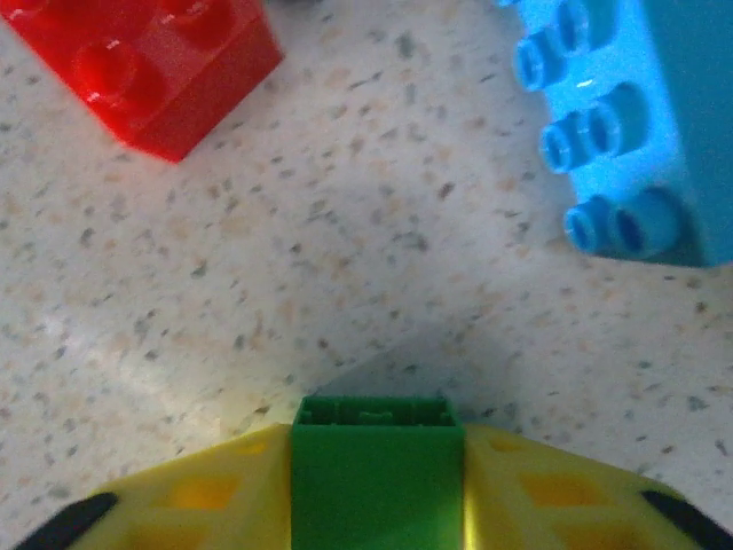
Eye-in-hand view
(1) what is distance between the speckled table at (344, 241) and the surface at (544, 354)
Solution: 0.049 metres
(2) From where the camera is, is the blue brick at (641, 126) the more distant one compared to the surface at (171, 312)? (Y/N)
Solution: N
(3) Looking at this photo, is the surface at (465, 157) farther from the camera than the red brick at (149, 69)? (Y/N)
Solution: Y
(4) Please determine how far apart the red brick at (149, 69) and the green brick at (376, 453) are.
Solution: 0.074 metres
